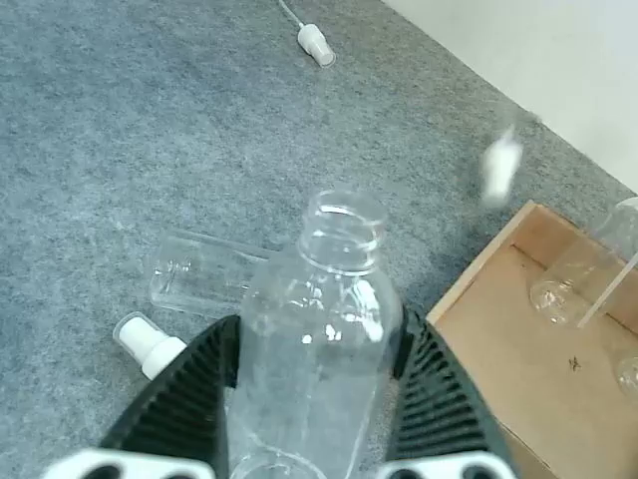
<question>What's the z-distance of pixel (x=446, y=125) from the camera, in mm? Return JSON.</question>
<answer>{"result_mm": 408}</answer>
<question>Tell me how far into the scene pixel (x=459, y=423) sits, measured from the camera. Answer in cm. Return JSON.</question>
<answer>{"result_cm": 8.7}</answer>
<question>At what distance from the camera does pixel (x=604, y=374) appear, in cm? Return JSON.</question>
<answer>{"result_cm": 27.6}</answer>
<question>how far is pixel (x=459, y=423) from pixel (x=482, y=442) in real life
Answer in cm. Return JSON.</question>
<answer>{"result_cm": 0.7}</answer>
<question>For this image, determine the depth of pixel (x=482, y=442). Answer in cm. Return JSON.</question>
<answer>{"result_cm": 8.0}</answer>
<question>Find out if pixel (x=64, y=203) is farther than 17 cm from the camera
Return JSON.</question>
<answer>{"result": true}</answer>
